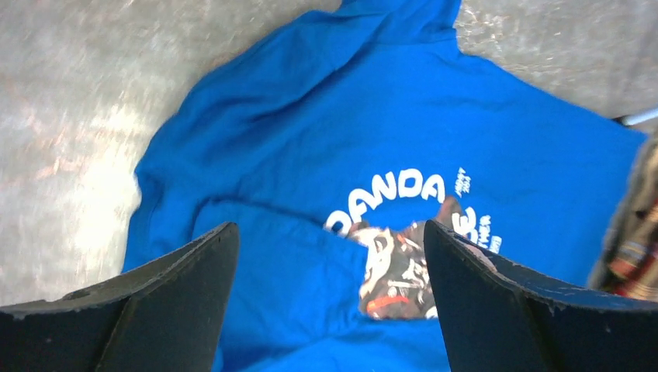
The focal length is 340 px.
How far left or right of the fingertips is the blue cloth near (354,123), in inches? Looks like 0.8 in right.
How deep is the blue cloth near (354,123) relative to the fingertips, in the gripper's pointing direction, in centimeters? Approximately 15.3 cm.
